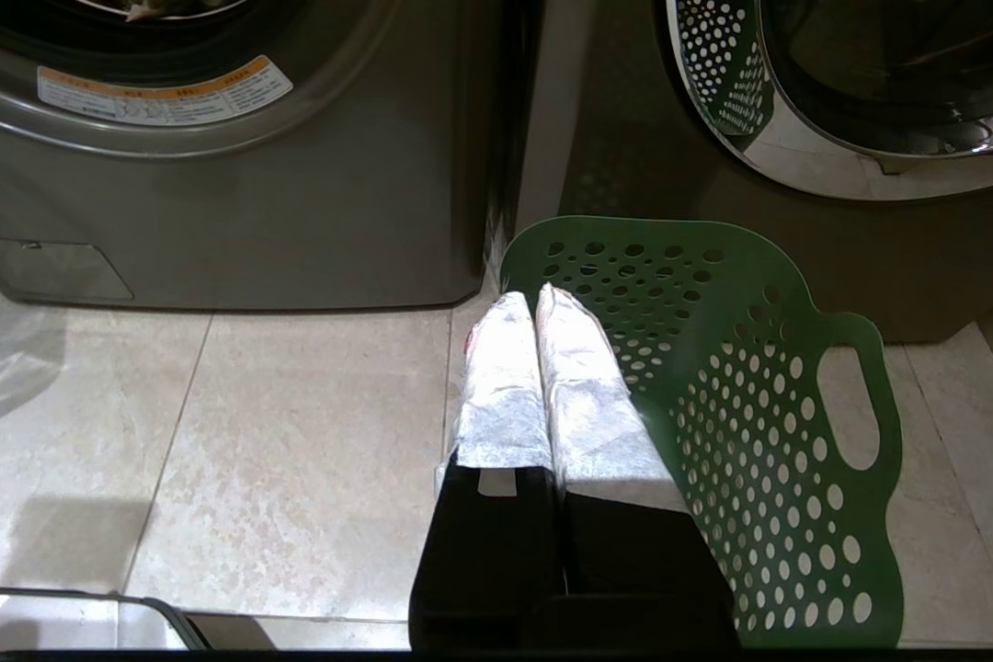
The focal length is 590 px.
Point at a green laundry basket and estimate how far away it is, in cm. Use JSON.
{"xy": [691, 288], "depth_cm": 61.5}
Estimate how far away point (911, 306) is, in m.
0.777
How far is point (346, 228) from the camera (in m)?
0.691
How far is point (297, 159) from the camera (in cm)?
60.0
